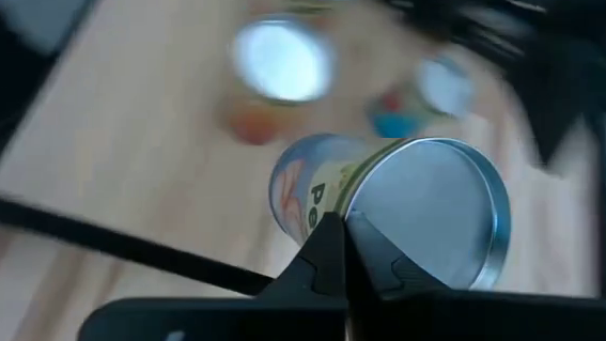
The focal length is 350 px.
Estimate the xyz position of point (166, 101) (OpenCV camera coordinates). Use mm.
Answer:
(-115, -59, 289)

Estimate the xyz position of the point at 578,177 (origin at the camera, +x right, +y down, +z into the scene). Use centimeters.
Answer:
(43.1, 1.2, 53.5)

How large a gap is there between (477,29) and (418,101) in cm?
23.8

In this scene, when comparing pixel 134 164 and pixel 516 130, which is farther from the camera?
pixel 516 130

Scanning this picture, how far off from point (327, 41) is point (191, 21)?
6.85 inches

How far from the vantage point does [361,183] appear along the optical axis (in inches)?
4.15

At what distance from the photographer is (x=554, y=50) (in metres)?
0.221

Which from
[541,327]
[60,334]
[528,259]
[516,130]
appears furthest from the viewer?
[516,130]

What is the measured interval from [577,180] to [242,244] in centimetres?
54.0

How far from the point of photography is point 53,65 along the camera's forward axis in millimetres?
272

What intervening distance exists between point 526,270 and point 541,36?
0.342 m

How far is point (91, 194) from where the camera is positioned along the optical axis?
0.837 ft

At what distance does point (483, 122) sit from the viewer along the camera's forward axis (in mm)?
489

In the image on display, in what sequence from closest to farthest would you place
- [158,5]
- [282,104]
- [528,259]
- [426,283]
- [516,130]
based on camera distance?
[426,283] < [282,104] < [158,5] < [528,259] < [516,130]

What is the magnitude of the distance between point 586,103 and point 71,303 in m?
0.394

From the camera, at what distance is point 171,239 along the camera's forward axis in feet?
0.882

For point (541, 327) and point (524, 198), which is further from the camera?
point (524, 198)

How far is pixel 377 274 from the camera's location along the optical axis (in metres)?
0.067

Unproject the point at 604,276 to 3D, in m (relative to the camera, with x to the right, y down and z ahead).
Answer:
(0.438, 0.154, 0.497)

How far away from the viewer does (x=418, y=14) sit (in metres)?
0.471

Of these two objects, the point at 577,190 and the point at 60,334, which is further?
the point at 577,190

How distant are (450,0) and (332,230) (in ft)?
1.567

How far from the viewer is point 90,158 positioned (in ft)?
0.851
